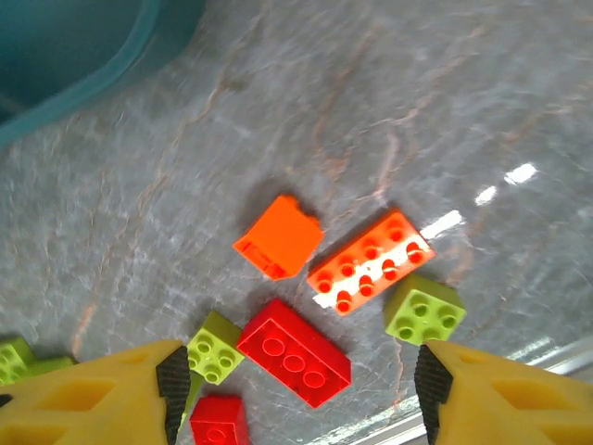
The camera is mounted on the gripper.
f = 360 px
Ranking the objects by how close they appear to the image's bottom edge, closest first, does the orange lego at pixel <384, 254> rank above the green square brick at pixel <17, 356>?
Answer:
No.
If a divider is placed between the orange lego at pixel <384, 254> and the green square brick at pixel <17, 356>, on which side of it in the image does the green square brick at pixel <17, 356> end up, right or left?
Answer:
Left.
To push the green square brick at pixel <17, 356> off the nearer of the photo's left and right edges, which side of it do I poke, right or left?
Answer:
Right.
